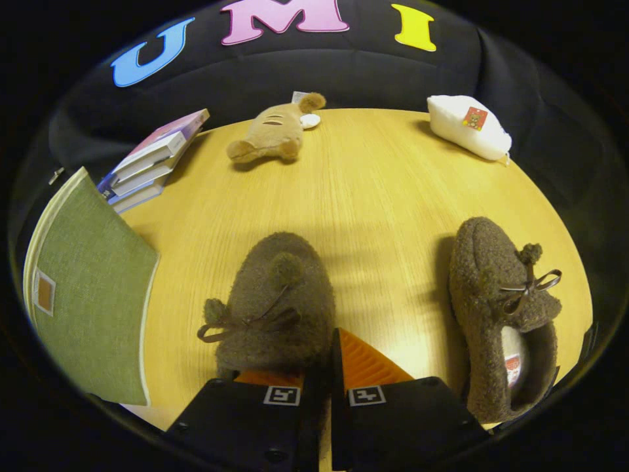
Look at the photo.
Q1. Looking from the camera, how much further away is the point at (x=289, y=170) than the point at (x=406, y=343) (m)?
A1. 0.170 m

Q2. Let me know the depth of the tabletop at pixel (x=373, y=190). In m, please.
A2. 0.270 m

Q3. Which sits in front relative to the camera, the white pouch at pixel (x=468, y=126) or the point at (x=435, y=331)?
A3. the point at (x=435, y=331)

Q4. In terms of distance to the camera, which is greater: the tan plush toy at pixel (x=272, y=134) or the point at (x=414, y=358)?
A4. the tan plush toy at pixel (x=272, y=134)

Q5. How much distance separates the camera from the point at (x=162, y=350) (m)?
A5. 0.162 m

